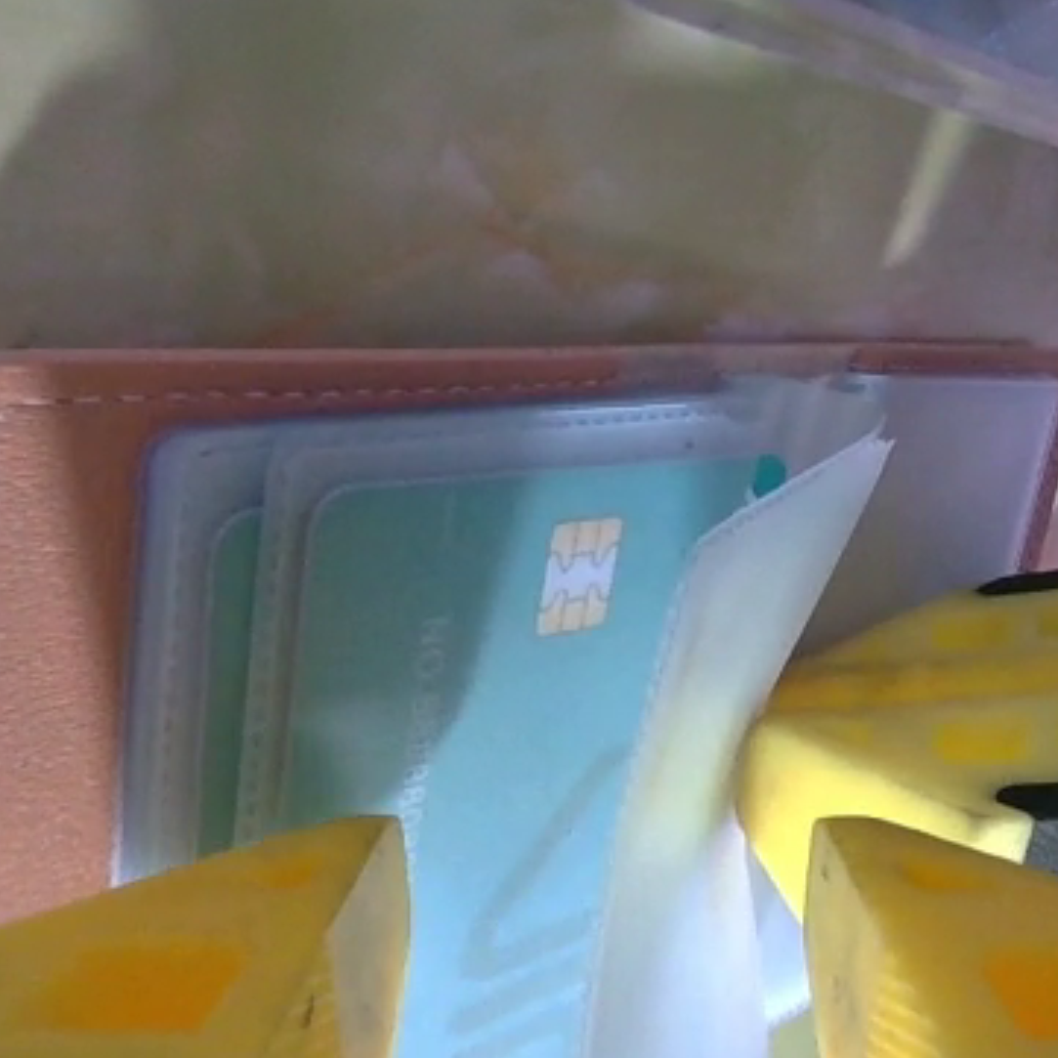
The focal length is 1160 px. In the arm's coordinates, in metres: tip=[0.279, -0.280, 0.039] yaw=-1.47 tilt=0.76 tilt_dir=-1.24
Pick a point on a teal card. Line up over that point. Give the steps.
Teal card: pixel (485, 616)
Spot straight below the gripper: (499, 727)
Offset right in the picture ~ -0.002 m
Offset up in the picture ~ 0.011 m
Picture right, in the arm's axes = (cos(yaw), sin(yaw)) = (cos(-1.47), sin(-1.47)) = (0.101, -0.995)
Picture up, in the arm's axes = (-sin(yaw), cos(yaw)) = (0.995, 0.101)
Move = offset right * picture right + offset up * picture up = -0.002 * (0.101, -0.995) + 0.011 * (0.995, 0.101) = (0.011, 0.003) m
Goal = tip + move = (0.279, -0.280) + (0.011, 0.003) = (0.290, -0.277) m
Distance to move = sqrt(0.011**2 + 0.003**2) = 0.011 m
Already lined up (within 0.02 m)? 0.011 < 0.02, so yes
